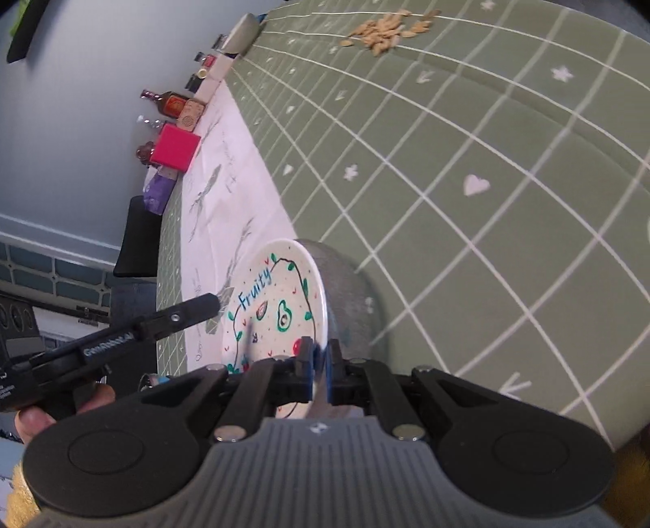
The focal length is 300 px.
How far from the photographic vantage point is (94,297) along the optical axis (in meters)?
1.576

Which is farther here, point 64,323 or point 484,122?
point 64,323

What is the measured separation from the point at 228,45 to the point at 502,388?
3.099ft

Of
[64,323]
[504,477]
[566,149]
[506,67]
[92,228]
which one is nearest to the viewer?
[504,477]

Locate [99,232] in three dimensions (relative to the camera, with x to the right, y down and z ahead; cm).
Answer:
(-104.1, -19.1, 115.0)

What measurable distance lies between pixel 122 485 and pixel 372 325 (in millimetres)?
160

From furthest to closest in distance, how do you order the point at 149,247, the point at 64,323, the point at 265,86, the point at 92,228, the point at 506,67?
the point at 64,323, the point at 92,228, the point at 149,247, the point at 265,86, the point at 506,67

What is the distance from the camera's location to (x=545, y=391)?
0.097 metres

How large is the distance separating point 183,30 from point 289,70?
0.767 meters

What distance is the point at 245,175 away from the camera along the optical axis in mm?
396

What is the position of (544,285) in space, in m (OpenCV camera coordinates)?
(0.099, 0.005, 0.108)

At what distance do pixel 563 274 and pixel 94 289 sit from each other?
82.05 inches

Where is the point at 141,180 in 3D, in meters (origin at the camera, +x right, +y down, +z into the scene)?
(-0.744, -0.389, 1.068)

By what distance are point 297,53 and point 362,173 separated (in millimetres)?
329

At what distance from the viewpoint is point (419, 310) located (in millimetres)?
157

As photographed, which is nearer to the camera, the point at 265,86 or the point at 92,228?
the point at 265,86

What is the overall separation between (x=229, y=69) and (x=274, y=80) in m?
0.559

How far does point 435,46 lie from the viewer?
0.180 metres

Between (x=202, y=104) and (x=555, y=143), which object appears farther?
(x=202, y=104)

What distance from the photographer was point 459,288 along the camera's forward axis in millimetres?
142

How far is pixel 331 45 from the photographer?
31.1 cm

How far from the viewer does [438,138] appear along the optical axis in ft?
0.553

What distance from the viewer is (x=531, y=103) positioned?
12.0cm
